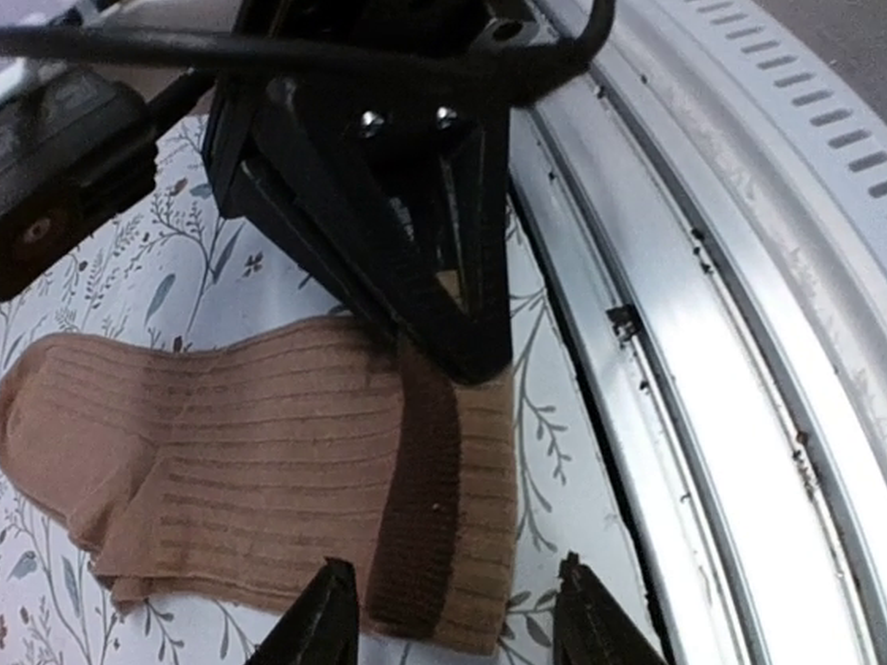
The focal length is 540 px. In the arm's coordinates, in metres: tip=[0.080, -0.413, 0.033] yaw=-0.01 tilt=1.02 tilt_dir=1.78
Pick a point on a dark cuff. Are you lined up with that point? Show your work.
Dark cuff: pixel (418, 497)
Going straight down, the gripper lands at: (480, 590)
Gap right in the picture ≈ -0.013 m
Gap up in the picture ≈ 0.022 m
Picture right, in the arm's axes = (cos(yaw), sin(yaw)) = (cos(-0.01), sin(-0.01)) = (1.000, -0.010)
Picture up, in the arm's axes = (-sin(yaw), cos(yaw)) = (0.010, 1.000)
Move = gap right * picture right + gap up * picture up = -0.013 * (1.000, -0.010) + 0.022 * (0.010, 1.000) = (-0.013, 0.022) m
New position = tip + move = (0.080, -0.413) + (-0.013, 0.022) = (0.067, -0.391) m
Length of the move = sqrt((-0.013)^2 + 0.022^2) = 0.026 m
Lined up (within 0.02 m)? 0.026 >= 0.02, so no
